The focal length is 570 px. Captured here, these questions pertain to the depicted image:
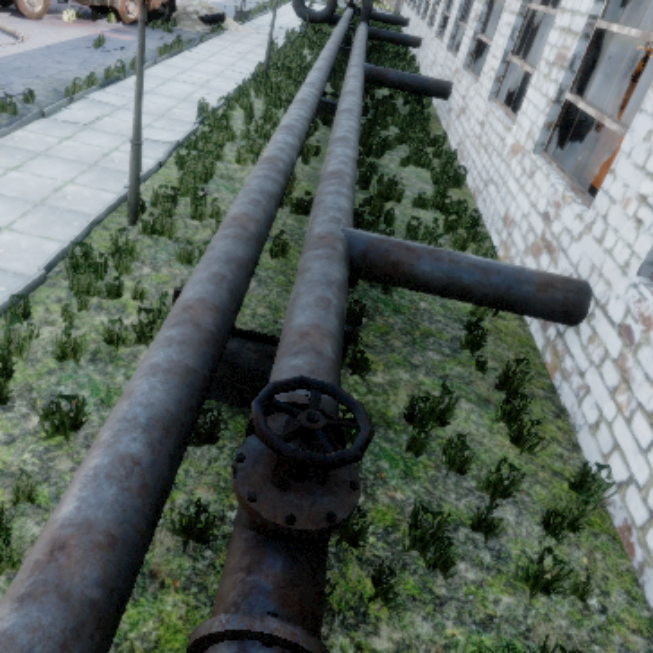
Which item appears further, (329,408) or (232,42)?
(232,42)

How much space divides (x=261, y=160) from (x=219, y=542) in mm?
5793

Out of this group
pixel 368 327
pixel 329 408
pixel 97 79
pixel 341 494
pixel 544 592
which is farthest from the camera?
pixel 97 79

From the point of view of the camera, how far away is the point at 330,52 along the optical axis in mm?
18828

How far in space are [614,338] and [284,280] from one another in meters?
4.13

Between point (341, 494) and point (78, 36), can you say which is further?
point (78, 36)

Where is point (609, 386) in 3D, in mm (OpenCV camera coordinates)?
(2900, 595, 6313)

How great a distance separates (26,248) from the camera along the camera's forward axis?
7.36 meters

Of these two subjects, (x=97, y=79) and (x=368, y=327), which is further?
(x=97, y=79)

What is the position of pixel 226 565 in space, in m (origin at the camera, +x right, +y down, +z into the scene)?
(-0.56, 1.31, 3.22)

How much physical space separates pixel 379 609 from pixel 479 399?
121 inches

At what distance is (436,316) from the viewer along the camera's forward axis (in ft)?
27.2

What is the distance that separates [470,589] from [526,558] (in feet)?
2.25

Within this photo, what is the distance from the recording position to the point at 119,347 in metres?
6.17

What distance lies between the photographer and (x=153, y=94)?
14976 mm

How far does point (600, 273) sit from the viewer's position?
22.8ft

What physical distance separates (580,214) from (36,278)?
6950mm

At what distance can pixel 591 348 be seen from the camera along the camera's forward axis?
6817mm

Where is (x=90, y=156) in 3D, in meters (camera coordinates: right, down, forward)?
(-4.53, -3.26, 10.43)

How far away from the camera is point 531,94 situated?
420 inches

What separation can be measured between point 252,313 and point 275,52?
18.9m

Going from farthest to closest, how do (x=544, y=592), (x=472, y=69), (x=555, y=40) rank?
(x=472, y=69) → (x=555, y=40) → (x=544, y=592)

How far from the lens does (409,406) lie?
6.16 m
